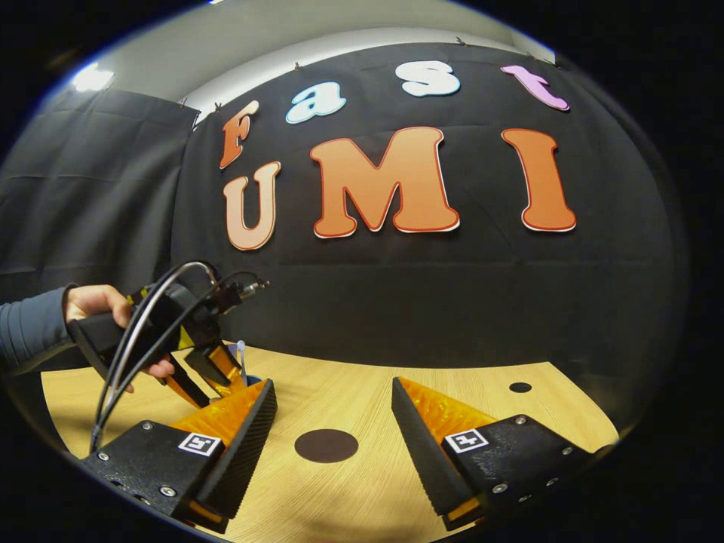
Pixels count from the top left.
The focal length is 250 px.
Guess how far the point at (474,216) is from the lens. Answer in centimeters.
approx. 50.6 cm
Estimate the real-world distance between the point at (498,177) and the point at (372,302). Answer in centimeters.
approx. 48.3 cm
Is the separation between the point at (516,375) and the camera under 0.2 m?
nope
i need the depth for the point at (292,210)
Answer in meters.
approx. 0.680 m
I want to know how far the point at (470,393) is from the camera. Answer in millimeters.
approx. 400 mm
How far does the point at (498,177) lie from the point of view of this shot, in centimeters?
approx. 47.6 cm
